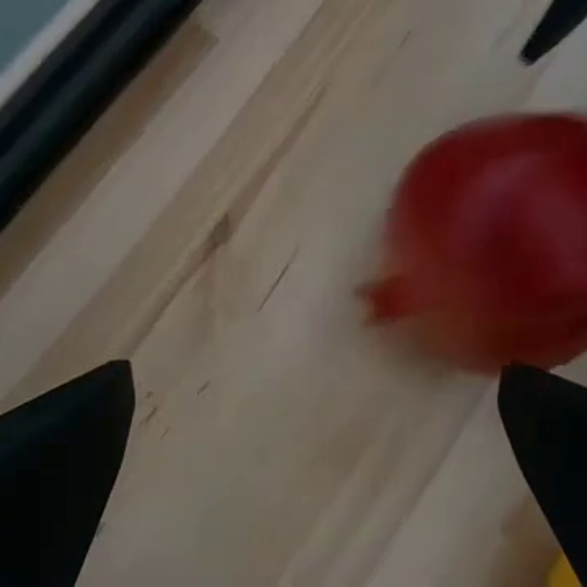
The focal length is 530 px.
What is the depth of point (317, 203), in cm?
20.2
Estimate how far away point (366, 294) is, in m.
0.198
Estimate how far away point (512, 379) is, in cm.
10.4
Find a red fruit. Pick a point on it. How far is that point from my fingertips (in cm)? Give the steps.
Where the fingertips would meet: pixel (328, 391), depth ≈ 11.0 cm
Red fruit: pixel (520, 237), depth ≈ 13.3 cm
Forward = object depth - fingertip depth = 13.3 - 11.0 = 2.3 cm
Right of the fingertips ≈ 5.1 cm
Down from the fingertips ≈ -3.5 cm
Total distance = √(forward² + right² + down²) = √(2.3² + 5.1² + (-3.5)²) = 6.6 cm
